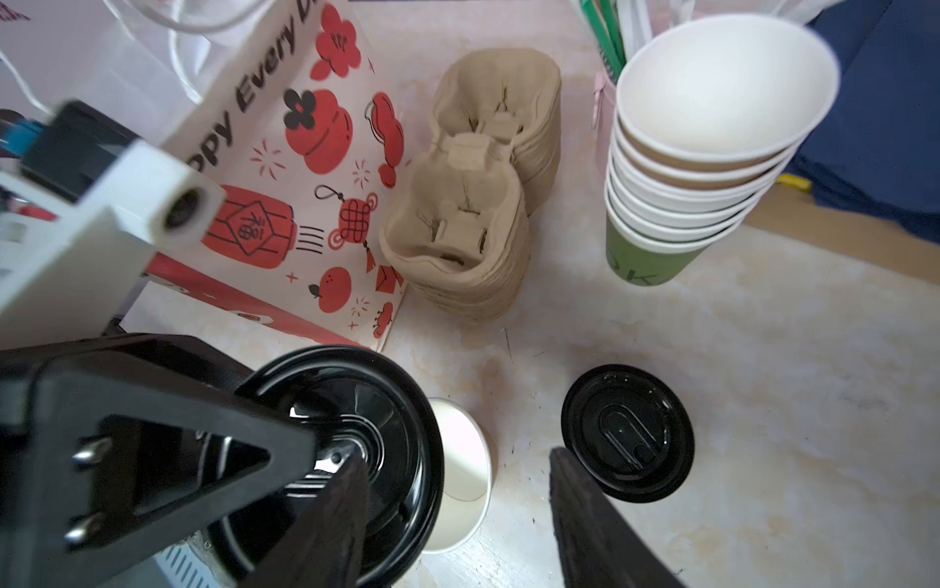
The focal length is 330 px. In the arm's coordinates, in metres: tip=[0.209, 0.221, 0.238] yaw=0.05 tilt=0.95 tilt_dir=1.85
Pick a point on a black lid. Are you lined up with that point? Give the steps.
Black lid: pixel (624, 419)
Where the gripper would land if it went straight down: (537, 459)
Offset right in the picture ≈ 0.073 m
Offset up in the picture ≈ 0.027 m
Picture right, in the arm's axes = (cos(yaw), sin(yaw)) = (cos(0.05), sin(0.05)) = (0.999, 0.050)
Picture up, in the arm's axes = (-sin(yaw), cos(yaw)) = (-0.050, 0.999)
Move = offset right * picture right + offset up * picture up = 0.073 * (0.999, 0.050) + 0.027 * (-0.050, 0.999) = (0.072, 0.031) m
New position = tip + move = (0.209, 0.221) + (0.072, 0.031) = (0.281, 0.252) m
Distance to move = sqrt(0.072^2 + 0.031^2) = 0.078 m
Lined up (within 0.02 m)? 0.078 >= 0.02, so no
